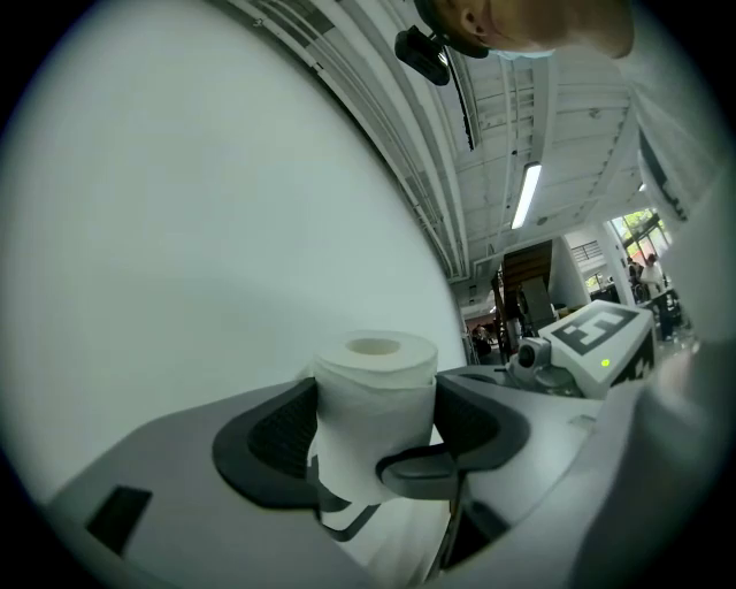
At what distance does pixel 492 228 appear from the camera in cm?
250.4

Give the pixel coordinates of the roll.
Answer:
(374, 408)

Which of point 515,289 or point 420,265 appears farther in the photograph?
point 515,289

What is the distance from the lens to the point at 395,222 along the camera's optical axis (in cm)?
101.6

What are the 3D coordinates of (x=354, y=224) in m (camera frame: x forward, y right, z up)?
(0.540, -0.048, 0.224)

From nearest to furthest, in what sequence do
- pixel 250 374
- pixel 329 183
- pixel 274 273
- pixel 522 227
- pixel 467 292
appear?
1. pixel 250 374
2. pixel 274 273
3. pixel 329 183
4. pixel 522 227
5. pixel 467 292

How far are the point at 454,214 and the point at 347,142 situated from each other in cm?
164.5

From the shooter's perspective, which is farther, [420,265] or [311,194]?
[420,265]

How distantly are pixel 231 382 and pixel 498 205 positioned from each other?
10.239ft

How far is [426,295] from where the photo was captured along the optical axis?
1.223 meters

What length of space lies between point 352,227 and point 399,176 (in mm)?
1021

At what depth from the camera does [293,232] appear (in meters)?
0.305

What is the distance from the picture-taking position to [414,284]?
1.012 m

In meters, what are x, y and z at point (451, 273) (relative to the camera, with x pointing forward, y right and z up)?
(3.327, 1.666, 0.419)

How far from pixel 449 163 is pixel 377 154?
1.937 feet

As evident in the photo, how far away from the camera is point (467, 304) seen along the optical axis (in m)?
6.271

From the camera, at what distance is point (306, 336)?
0.272m

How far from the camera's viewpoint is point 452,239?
85.21 inches
